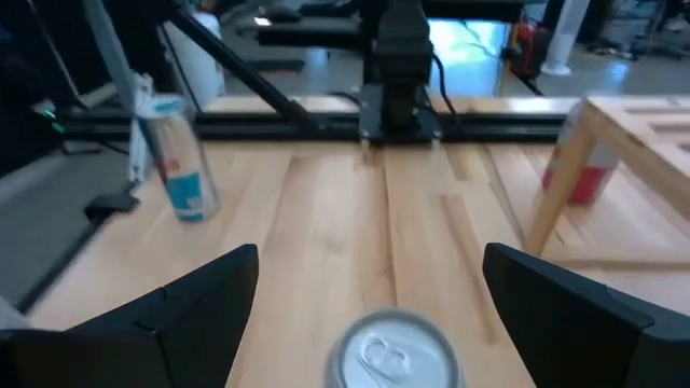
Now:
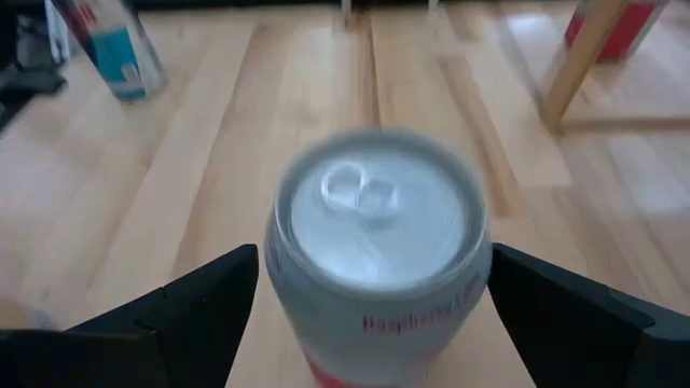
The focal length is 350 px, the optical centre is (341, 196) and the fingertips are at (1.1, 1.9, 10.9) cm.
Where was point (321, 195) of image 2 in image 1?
[361, 355]
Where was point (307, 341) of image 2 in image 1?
out of view
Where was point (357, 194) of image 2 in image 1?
[383, 356]
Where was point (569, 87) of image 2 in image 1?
[545, 229]
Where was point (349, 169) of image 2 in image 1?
[378, 340]
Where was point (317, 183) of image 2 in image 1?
[359, 345]
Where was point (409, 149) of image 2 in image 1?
[415, 322]
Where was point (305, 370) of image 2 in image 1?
out of view
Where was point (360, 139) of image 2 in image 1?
[385, 313]
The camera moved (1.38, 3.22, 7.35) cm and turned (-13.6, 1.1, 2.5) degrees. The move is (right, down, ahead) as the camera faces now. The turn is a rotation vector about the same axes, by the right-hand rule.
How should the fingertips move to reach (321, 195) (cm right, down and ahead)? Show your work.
Same point in image 1: (361, 355)
Lens distortion: small
Without the rotation = (361, 355) rotated by (13.6, -1.1, -2.5) degrees = (358, 262)
Parallax in y = 262 - 195 = 67 px
Pixels from centre = 262 - 196 = 66 px
Depth = (focal length * move down - pixels from centre * move ahead) / parallax = (350 * 3.22 - 66 * 7.35) / 67 = (1127 - 485.1) / 67 = 641.9 / 67 = 9.6 cm
Right of the camera = (x - centre x) * depth / focal length = (321 - 341) * 9.6 / 350 = -0.5 cm
Down from the camera = (y - centre y) * depth / focal length = (195 - 196) * 9.6 / 350 = 0.0 cm
From the fingertips = (right, down, depth) - fingertips = (-0.5, 0.0, 9.6) - (1.1, 1.9, 10.9) = (-1.6, -1.9, -1.3) cm
Between the fingers? no
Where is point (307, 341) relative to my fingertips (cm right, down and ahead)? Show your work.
Same point in image 1: out of view, so can't triangulate
Depth: about 9.0 cm
Right of the camera = (x - centre x) * depth / focal length = (307 - 341) * 9.0 / 350 = -0.9 cm
Down from the camera = (y - centre y) * depth / focal length = (341 - 196) * 9.0 / 350 = 3.7 cm
From the fingertips = (right, down, depth) - fingertips = (-0.9, 3.7, 9.0) - (1.1, 1.9, 10.9) = (-2.0, 1.8, -1.9) cm
Between the fingers? maybe
